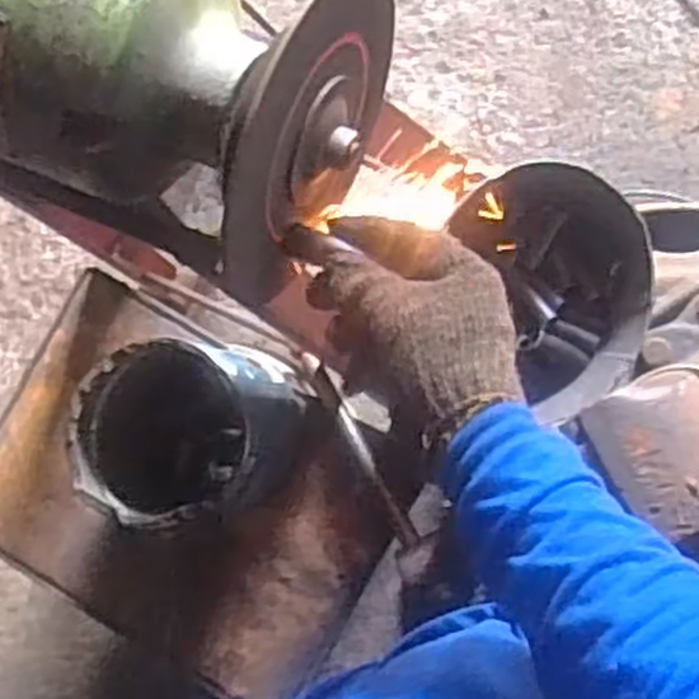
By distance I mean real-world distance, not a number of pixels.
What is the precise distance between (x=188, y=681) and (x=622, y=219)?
68.2 cm

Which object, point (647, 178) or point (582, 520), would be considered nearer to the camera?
point (582, 520)

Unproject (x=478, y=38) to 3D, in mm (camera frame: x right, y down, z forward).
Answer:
(193, -462, 1436)

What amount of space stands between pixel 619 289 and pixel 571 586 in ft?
2.00

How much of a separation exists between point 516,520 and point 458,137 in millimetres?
1041

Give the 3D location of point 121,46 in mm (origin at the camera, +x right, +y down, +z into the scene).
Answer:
(-117, -158, 521)

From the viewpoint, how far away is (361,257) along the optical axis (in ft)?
1.82

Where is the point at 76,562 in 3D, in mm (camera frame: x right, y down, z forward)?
(-291, 229, 1110)

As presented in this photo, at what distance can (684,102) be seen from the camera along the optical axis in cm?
137.5

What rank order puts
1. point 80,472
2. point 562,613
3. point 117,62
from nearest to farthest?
point 562,613 < point 117,62 < point 80,472

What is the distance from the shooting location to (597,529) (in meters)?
0.45

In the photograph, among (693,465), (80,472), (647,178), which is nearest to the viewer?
(693,465)

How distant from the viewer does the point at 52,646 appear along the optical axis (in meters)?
1.49

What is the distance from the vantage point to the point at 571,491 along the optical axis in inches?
18.15

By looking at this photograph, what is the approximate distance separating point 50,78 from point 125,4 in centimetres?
5.7

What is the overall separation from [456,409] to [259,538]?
0.65m

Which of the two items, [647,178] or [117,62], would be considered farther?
[647,178]

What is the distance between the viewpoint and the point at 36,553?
1.13 metres

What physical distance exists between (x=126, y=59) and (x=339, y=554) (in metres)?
0.69

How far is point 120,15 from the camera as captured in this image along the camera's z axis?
1.696 ft

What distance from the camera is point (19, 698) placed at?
1.51 meters

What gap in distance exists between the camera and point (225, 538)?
43.46 inches

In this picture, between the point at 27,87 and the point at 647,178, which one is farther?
the point at 647,178
